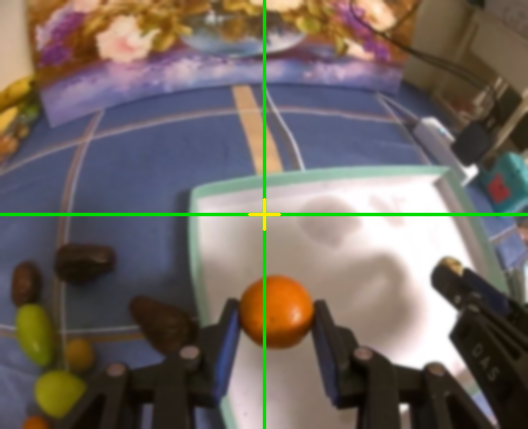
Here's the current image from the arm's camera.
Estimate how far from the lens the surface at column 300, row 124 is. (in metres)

Around 0.275 m

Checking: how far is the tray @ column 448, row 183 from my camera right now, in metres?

Around 0.240 m

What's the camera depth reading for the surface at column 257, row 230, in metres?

Around 0.199 m

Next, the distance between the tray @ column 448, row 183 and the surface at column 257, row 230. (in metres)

Around 0.236 m

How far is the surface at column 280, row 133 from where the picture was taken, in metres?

Around 0.259 m

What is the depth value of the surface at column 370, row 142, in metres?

Around 0.280 m

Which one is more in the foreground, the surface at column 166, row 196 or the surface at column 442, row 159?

The surface at column 166, row 196

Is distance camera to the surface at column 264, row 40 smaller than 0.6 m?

Yes

